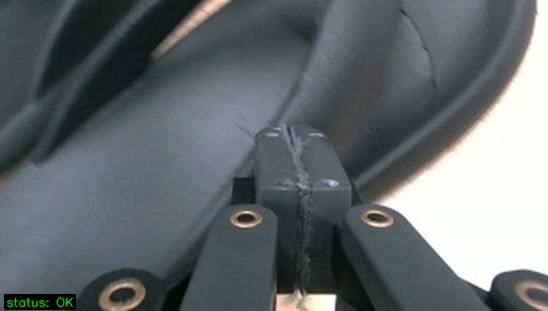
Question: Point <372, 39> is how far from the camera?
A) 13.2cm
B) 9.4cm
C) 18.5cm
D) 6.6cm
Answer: A)

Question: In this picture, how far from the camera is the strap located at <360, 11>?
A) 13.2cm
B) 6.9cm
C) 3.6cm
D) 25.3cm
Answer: A)

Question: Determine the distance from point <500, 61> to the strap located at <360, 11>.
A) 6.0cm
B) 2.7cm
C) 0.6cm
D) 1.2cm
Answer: A)

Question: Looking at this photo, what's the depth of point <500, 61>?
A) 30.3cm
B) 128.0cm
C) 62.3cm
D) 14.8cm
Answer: D)

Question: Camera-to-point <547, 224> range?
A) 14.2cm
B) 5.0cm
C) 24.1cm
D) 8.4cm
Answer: A)

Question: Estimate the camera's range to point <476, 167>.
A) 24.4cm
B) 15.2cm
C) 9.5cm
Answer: B)

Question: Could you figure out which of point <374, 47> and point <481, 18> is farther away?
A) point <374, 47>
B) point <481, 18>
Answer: B)

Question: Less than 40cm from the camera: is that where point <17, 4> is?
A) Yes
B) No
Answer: A)

